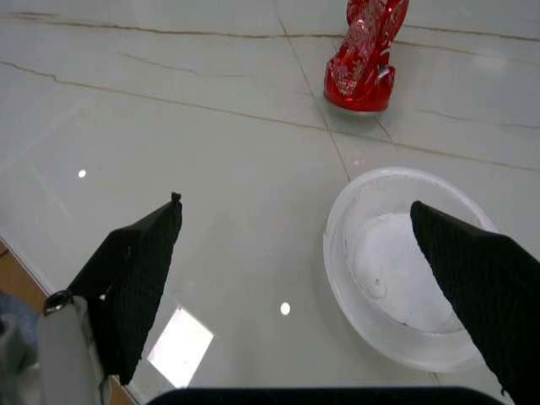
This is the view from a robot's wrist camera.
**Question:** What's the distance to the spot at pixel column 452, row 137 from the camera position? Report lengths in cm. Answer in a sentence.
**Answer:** The spot at pixel column 452, row 137 sits about 20.4 centimetres away.

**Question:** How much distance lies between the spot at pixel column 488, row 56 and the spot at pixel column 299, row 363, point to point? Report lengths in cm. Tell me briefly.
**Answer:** 27.2 centimetres or so.

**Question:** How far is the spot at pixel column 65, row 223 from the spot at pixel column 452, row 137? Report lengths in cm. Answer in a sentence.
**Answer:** I get 29.0 centimetres.

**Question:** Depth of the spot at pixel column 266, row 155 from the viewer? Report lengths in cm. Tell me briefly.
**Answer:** 21.2 centimetres from the camera.

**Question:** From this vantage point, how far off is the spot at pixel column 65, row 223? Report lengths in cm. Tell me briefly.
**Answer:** Somewhere near 19.6 centimetres.

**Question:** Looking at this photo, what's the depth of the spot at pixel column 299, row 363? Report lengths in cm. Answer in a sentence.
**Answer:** I'd say 13.8 centimetres.

